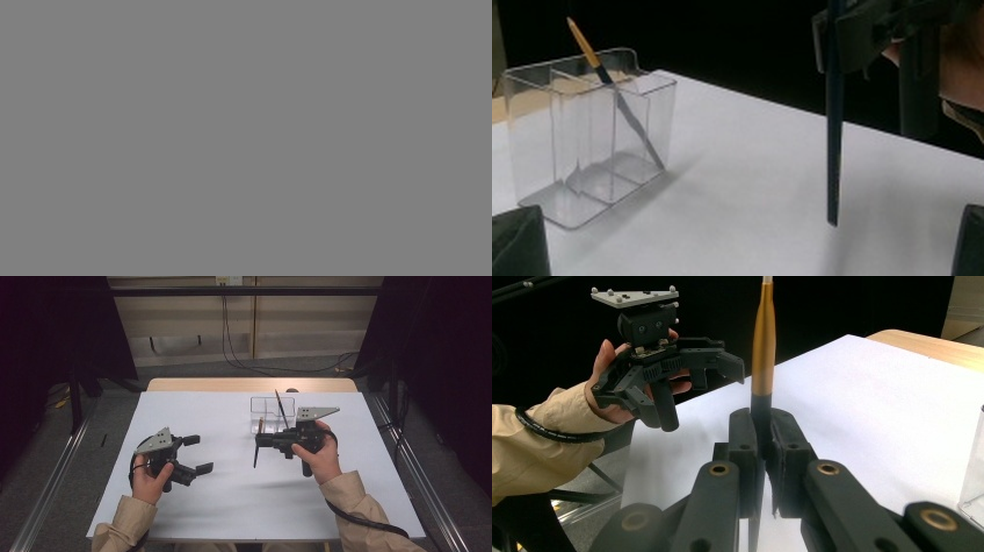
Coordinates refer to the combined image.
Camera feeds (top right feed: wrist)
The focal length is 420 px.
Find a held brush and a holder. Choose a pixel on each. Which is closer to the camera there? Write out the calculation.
Held brush: at (832, 115), depth ≈ 19.1 cm
Holder: at (589, 143), depth ≈ 27.6 cm
Compare the depths: 19.1 < 27.6
Closer: held brush
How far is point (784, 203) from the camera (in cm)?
37.2
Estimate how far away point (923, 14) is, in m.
0.20
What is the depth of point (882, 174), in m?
0.45
